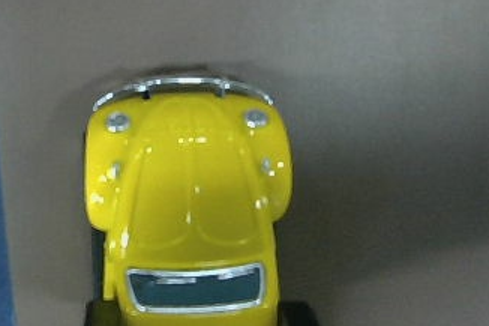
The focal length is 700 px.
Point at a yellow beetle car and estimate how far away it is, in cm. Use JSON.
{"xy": [188, 150], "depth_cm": 14.6}
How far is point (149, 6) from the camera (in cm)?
16.8
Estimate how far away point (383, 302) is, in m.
0.184
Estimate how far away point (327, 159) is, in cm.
17.7
